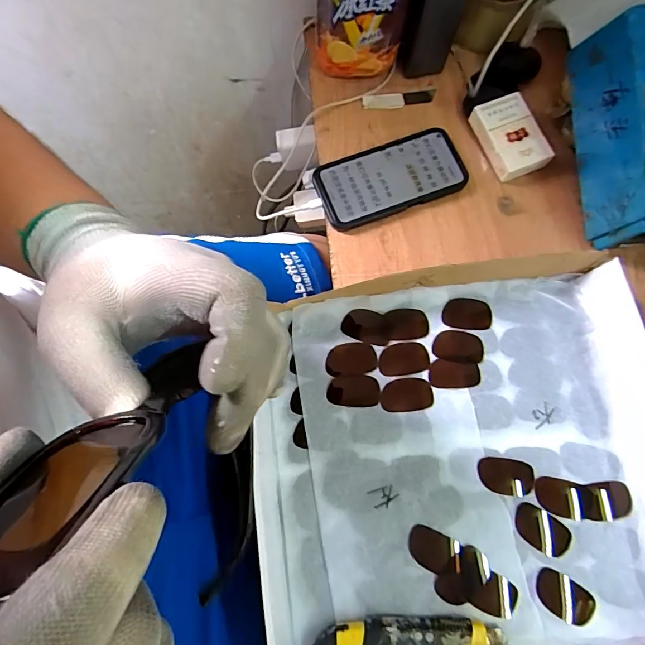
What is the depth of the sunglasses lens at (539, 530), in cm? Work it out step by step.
Edges: (515, 511), (567, 550)
Actual span across the line of sight ≈ 5.8 cm
Span in pixels = √((567 - 515)² + (550 - 511)²) = 65 px
Focal length ≈ 400 px
Depth = focal length · actual span / span in pixels = 400 · 5.8 / 65 = 35.7 cm
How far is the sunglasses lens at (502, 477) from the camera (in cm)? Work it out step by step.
Edges: (477, 470), (534, 480)
Actual span across the line of sight ≈ 5.4 cm
Span in pixels = √((534 - 477)² + (480 - 470)²) = 58 px
Depth = focal length · actual span / span in pixels = 400 · 5.4 / 58 = 37.2 cm
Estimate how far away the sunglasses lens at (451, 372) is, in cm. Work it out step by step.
Edges: (428, 372), (480, 379)
Actual span across the line of sight ≈ 5.1 cm
Span in pixels = √((480 - 428)² + (379 - 372)²) = 52 px
Depth = focal length · actual span / span in pixels = 400 · 5.1 / 52 = 39.2 cm
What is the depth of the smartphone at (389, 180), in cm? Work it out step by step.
Edges: (321, 203), (459, 155)
Actual span across the line of sight ≈ 16.6 cm
Span in pixels = √((459 - 321)² + (203 - 155)²) = 146 px
Depth = focal length · actual span / span in pixels = 400 · 16.6 / 146 = 45.5 cm
